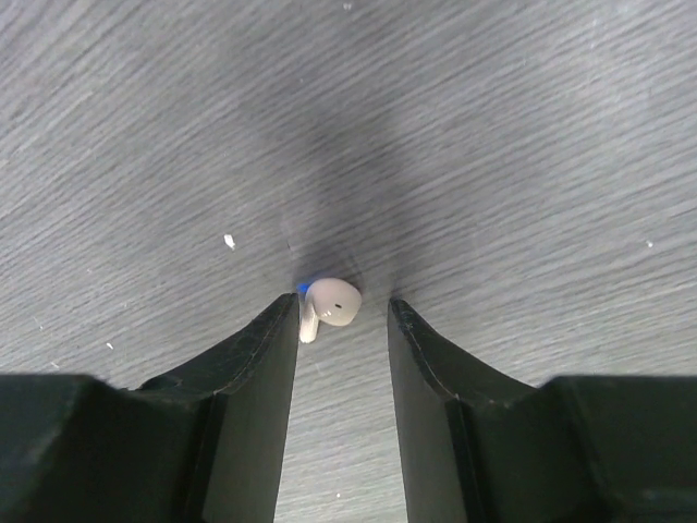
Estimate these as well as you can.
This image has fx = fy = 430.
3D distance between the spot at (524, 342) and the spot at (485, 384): 8.3 centimetres
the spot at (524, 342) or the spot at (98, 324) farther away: the spot at (98, 324)
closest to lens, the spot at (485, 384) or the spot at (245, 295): the spot at (485, 384)
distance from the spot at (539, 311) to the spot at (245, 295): 10.4 centimetres
